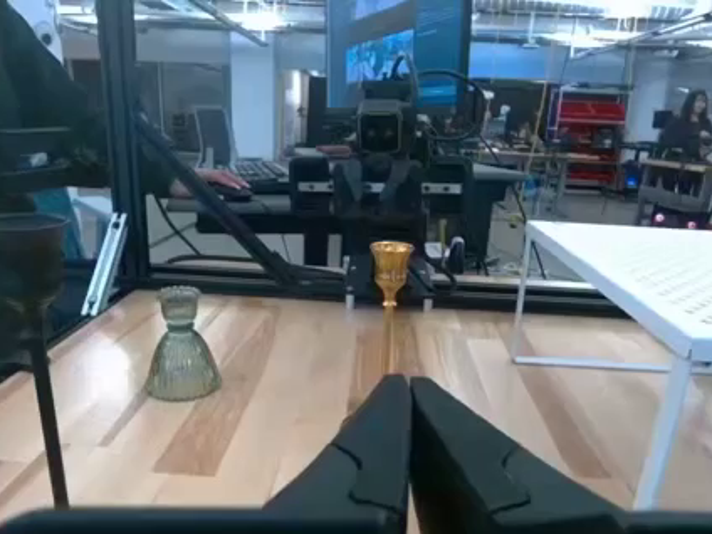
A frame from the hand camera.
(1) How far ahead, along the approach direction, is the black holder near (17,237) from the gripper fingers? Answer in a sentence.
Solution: Only counting the approach direction, the black holder near (17,237) is forward of the fingertip plane by 8.2 centimetres.
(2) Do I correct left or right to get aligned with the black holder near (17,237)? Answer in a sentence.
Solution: In the photo, the black holder near (17,237) is found to the left of the gripper.
